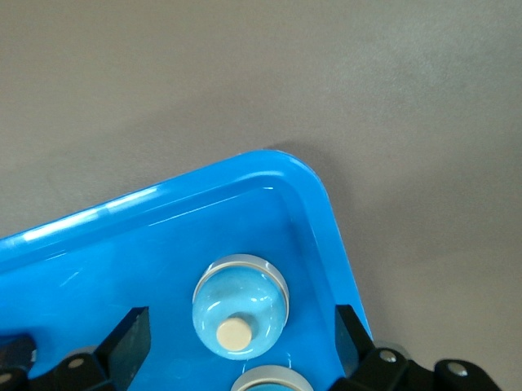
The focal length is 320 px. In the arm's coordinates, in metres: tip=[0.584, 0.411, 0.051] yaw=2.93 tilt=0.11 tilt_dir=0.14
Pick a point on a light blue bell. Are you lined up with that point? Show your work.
Light blue bell: at (241, 306)
Going straight down, the gripper lands at: (247, 294)
Offset right in the image ≈ -0.003 m
Offset up in the image ≈ -0.006 m
Image right, in the arm's axes = (cos(yaw), sin(yaw)) = (cos(2.93), sin(2.93)) = (-0.978, 0.210)
Image up, in the arm's axes = (-sin(yaw), cos(yaw)) = (-0.210, -0.978)
Move = offset right × image right + offset up × image up = -0.003 × (-0.978, 0.210) + (-0.006) × (-0.210, -0.978) = (0.004, 0.005) m
Target = tip + move = (0.584, 0.411) + (0.004, 0.005) = (0.588, 0.416) m
Distance to move = √(0.004² + 0.005²) = 0.006 m
Lined up (within 0.02 m)? 0.006 < 0.02, so yes
